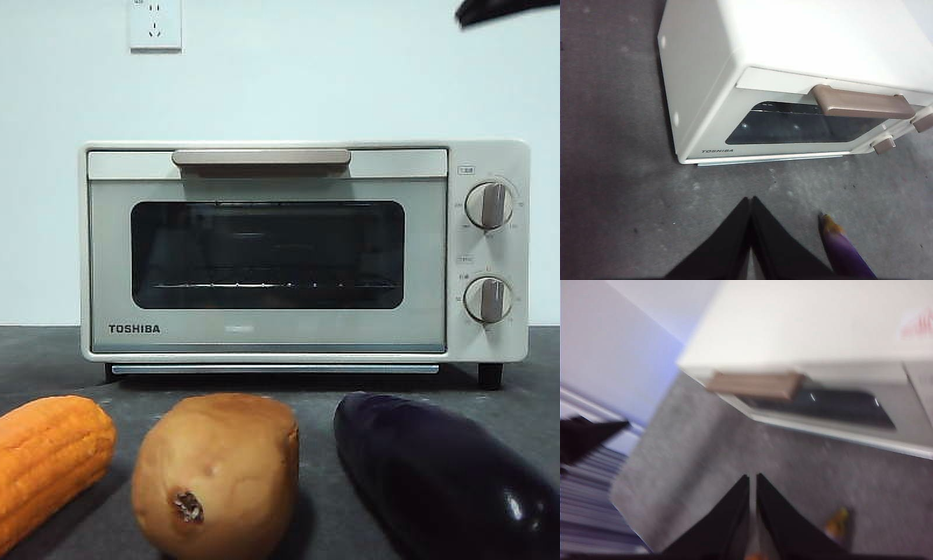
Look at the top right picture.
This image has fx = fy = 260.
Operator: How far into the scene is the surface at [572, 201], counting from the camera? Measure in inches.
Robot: 10.6 inches.
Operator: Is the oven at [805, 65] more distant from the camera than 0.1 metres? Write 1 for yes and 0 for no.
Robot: 1
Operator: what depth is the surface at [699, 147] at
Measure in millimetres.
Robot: 293 millimetres.
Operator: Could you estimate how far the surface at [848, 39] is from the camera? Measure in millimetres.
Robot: 262 millimetres.
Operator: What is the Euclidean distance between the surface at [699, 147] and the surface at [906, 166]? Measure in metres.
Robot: 0.503 metres.
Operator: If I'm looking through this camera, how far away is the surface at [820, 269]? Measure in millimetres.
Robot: 66 millimetres.
